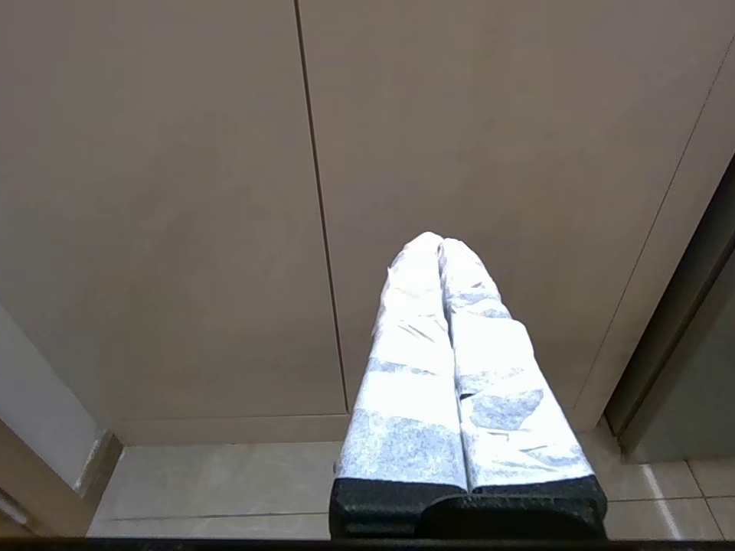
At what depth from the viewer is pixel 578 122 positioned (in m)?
0.593

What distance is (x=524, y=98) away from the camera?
0.572 meters

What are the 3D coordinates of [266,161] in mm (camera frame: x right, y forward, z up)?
(-125, 626, 142)

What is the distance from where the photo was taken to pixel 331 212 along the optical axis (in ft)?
2.245

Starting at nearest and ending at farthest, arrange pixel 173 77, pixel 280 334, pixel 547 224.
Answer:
pixel 173 77 < pixel 547 224 < pixel 280 334

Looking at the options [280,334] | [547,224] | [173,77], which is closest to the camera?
[173,77]

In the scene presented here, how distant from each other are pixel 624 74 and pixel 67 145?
64.8 cm

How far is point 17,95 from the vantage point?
563mm

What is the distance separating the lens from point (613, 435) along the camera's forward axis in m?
1.054

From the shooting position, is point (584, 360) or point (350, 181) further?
point (584, 360)

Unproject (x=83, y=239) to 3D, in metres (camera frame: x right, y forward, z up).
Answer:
(-0.388, 0.705, 0.049)

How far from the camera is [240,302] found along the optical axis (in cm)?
80.3

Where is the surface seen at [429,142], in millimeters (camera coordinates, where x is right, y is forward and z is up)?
(75, 612, 163)

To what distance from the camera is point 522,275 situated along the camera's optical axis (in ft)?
2.516

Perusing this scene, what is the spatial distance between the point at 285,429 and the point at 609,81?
34.96 inches

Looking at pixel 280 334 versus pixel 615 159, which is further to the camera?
pixel 280 334

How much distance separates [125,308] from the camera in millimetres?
806

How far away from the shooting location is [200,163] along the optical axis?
0.626 meters

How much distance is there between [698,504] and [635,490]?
11.8cm

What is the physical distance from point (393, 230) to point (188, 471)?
2.431ft

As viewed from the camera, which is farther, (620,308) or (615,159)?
(620,308)

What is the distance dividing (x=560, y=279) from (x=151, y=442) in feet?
3.033

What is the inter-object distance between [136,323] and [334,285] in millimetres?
333
